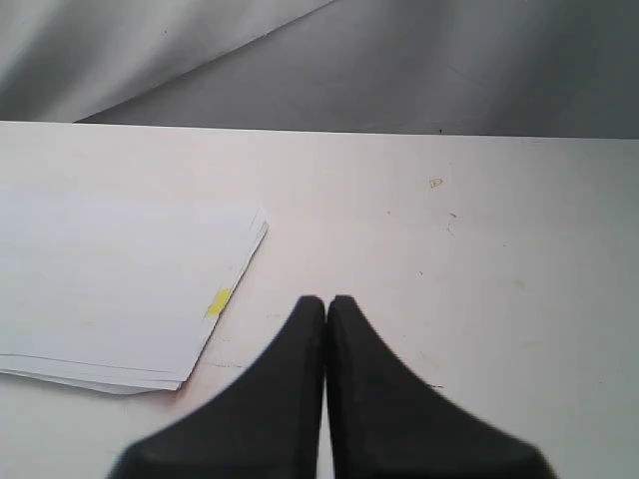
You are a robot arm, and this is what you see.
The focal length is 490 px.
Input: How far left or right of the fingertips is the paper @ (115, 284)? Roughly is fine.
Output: left 166 millimetres
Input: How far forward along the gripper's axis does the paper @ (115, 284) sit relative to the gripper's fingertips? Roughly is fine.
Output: about 263 millimetres
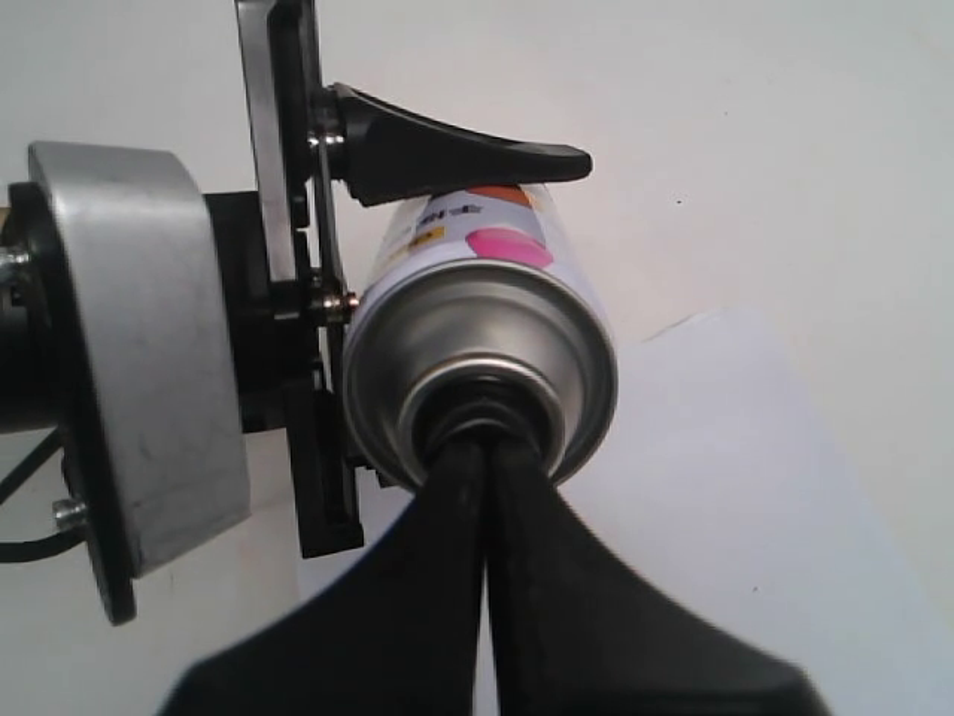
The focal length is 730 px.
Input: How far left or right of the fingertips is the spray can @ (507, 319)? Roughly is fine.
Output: right 5 millimetres
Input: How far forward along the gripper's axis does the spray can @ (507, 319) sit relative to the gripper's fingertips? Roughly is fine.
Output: about 38 millimetres
